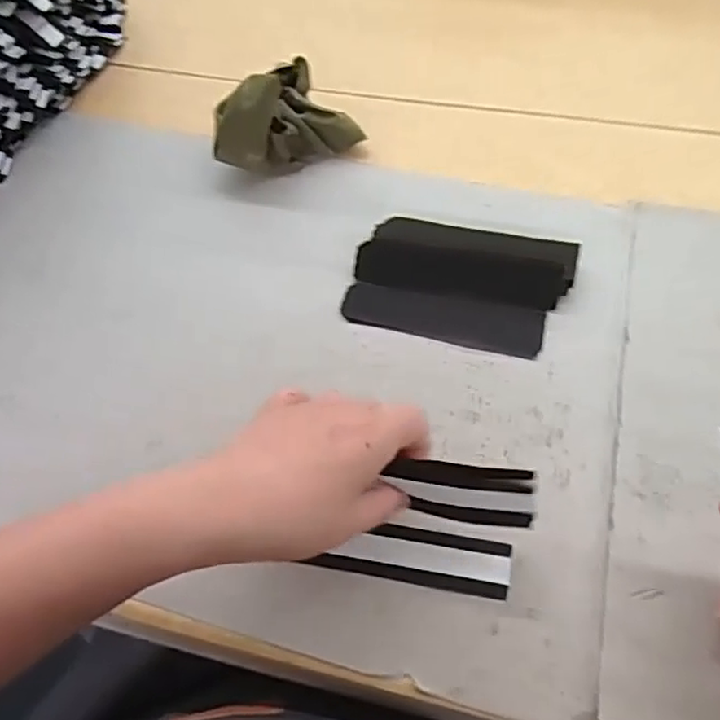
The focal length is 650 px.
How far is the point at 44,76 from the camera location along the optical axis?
577 millimetres

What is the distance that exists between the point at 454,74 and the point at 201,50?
24.2 cm

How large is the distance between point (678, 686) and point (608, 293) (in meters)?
0.248

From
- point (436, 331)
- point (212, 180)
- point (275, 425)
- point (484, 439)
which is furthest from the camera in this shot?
point (212, 180)

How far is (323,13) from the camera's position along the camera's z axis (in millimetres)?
635

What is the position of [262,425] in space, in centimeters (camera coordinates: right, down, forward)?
(-5.0, 3.4, 33.8)

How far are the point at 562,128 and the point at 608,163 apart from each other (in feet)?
0.157

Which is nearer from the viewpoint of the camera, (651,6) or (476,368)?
(476,368)

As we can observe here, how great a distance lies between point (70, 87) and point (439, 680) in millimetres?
573

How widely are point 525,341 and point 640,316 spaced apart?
0.082m

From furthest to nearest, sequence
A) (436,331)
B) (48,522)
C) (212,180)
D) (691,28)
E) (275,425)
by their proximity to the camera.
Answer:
(691,28) > (212,180) > (436,331) > (275,425) > (48,522)

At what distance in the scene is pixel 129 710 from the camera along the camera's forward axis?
0.434 meters

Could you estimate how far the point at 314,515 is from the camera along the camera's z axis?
12.02 inches

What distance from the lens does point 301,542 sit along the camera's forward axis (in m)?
0.307

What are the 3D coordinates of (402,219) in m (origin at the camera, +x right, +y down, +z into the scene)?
(0.032, -0.105, 0.489)

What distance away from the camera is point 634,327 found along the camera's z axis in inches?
17.59

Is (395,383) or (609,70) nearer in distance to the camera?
(395,383)

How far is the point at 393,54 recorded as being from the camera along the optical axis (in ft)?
1.998

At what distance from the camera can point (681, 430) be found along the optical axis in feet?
1.340

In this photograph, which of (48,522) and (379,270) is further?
(379,270)

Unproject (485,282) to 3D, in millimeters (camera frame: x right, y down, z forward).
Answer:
(89, -55, 466)

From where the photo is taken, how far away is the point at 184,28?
0.643 meters

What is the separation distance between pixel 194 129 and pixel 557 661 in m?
0.495
